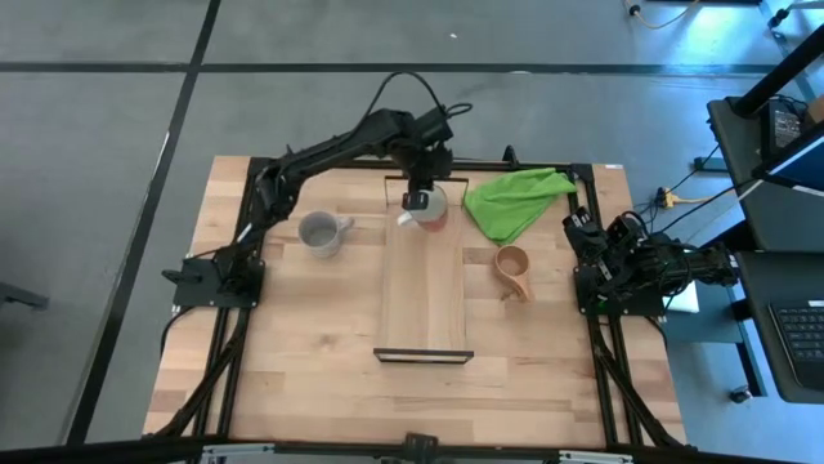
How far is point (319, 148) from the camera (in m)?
0.737
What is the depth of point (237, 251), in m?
0.879
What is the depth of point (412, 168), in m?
0.844
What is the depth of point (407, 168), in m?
0.842
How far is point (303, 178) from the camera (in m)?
0.736
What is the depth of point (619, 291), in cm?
91.1
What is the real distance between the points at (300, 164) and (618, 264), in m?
0.590
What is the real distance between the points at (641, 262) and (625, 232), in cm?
8.2
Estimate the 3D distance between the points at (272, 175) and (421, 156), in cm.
29.9
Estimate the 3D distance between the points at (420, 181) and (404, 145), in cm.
15.7
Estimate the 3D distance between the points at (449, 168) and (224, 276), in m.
0.550
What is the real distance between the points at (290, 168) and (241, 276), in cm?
35.6
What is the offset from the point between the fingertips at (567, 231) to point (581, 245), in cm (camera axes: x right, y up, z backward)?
3.0, -2.6, -1.0
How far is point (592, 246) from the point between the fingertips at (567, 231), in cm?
5.8
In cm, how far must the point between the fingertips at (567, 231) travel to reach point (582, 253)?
5.8
